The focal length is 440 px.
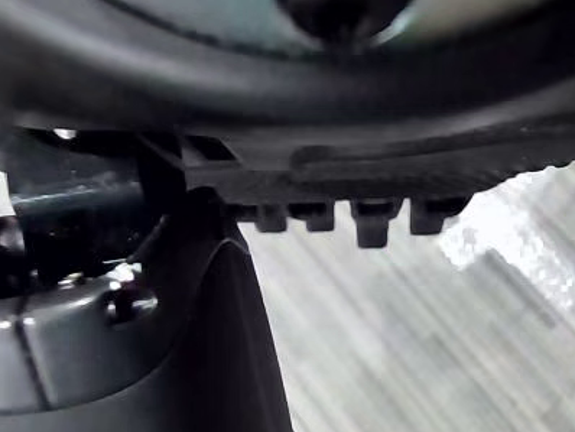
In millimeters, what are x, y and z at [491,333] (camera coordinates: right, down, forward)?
(269, 154, 554)

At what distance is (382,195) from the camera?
0.087m

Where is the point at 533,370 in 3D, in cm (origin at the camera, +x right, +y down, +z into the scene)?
(31.4, 19.6, 52.8)

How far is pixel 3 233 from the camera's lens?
6.3cm

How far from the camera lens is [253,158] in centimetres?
6.3

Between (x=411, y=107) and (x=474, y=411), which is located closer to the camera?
(x=411, y=107)

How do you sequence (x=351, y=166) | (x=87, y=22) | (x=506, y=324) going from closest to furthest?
1. (x=87, y=22)
2. (x=351, y=166)
3. (x=506, y=324)

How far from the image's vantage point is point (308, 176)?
0.073 meters

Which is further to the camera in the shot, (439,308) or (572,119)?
(439,308)

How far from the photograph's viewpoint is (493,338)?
55.2 centimetres

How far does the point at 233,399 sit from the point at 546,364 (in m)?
0.590

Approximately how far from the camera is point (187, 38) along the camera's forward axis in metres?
0.049

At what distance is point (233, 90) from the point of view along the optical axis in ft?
0.163

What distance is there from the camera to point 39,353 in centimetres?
4.9

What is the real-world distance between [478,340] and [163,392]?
0.591 m

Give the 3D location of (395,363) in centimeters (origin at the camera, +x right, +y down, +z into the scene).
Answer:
(15.4, 21.1, 60.0)

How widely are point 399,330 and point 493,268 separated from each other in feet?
0.495

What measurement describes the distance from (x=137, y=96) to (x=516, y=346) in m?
0.608

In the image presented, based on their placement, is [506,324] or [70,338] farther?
[506,324]

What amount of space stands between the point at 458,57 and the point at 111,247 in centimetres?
4.9

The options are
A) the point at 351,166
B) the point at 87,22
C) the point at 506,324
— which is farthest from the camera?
the point at 506,324

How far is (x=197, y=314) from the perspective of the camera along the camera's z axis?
0.060 meters

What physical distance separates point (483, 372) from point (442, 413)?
0.081 meters
